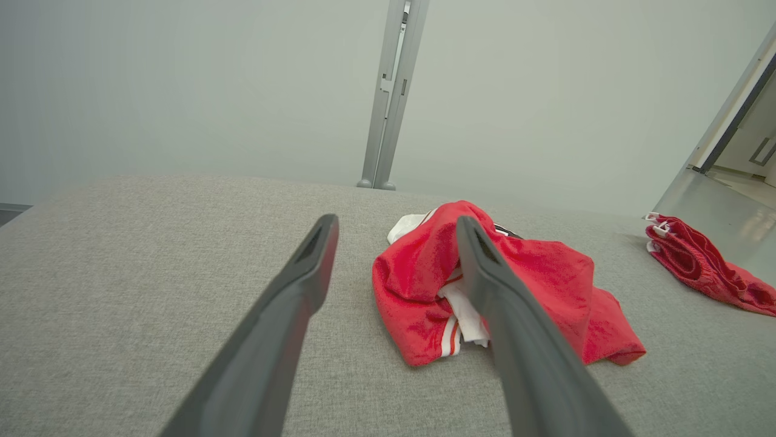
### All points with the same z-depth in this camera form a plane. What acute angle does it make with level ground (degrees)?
Around 58 deg

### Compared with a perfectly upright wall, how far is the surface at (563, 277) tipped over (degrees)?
Around 40 deg

